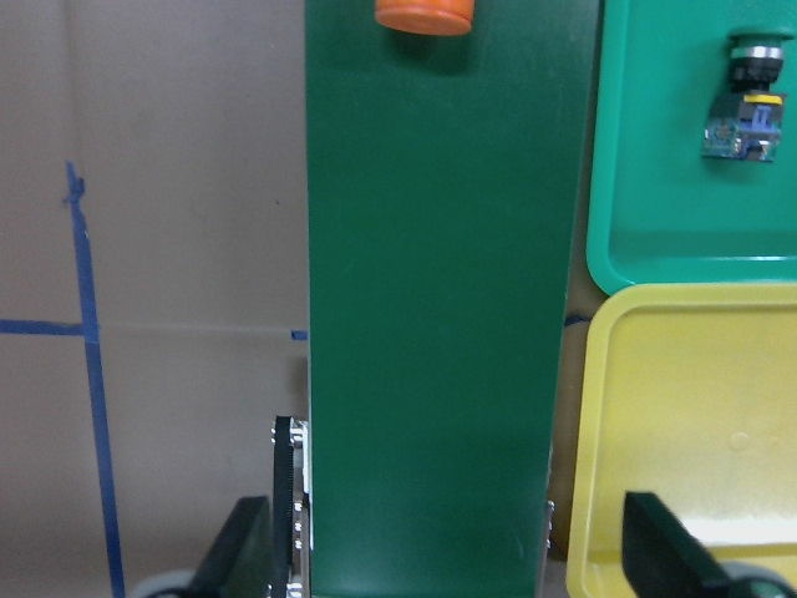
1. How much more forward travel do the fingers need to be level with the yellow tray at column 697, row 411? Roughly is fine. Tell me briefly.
27 centimeters or so.
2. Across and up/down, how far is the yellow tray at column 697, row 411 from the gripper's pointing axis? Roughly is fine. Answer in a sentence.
You'd move 21 centimeters right and 5 centimeters down.
